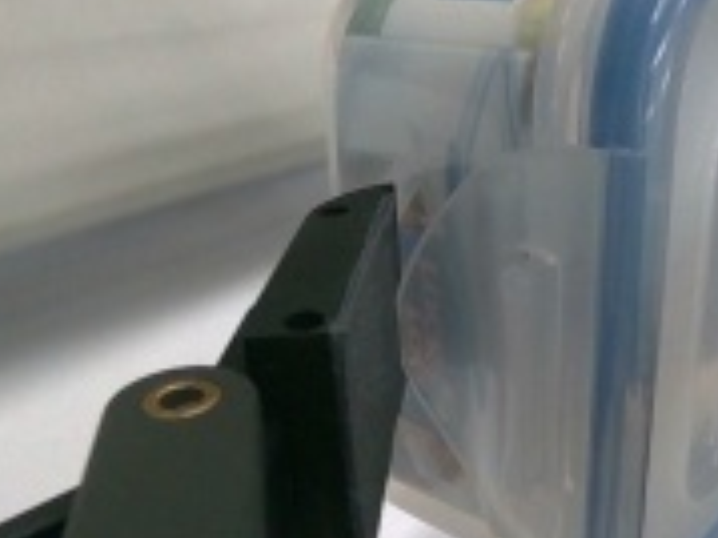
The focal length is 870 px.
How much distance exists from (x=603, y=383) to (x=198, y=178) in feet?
0.825

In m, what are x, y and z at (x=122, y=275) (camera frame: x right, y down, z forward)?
(-0.076, 0.002, 0.305)

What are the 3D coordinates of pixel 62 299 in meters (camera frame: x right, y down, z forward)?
(-0.090, 0.009, 0.291)

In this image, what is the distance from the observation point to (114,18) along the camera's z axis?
367 mm

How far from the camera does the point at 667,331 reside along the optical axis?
10.5cm

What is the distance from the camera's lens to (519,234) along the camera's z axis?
0.104 meters

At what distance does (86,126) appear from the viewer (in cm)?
32.5

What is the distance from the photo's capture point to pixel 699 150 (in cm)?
10.2

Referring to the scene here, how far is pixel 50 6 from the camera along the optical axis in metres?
0.357

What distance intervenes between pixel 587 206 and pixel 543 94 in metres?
0.014

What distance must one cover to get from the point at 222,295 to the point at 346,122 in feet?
0.634

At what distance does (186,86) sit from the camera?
14.09 inches

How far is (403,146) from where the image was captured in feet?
0.392

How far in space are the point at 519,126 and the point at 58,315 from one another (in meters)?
0.217

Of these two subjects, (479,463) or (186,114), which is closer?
(479,463)

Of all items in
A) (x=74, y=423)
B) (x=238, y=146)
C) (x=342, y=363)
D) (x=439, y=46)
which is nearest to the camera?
(x=342, y=363)

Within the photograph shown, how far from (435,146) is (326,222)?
0.019 metres

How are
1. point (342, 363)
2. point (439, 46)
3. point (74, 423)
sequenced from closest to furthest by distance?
1. point (342, 363)
2. point (439, 46)
3. point (74, 423)

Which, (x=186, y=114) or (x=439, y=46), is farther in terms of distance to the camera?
(x=186, y=114)

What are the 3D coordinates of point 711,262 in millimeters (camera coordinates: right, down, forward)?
(48, -1, 113)

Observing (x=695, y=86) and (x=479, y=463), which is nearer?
(x=695, y=86)

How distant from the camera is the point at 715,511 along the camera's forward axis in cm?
14.3

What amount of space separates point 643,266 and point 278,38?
1.077ft
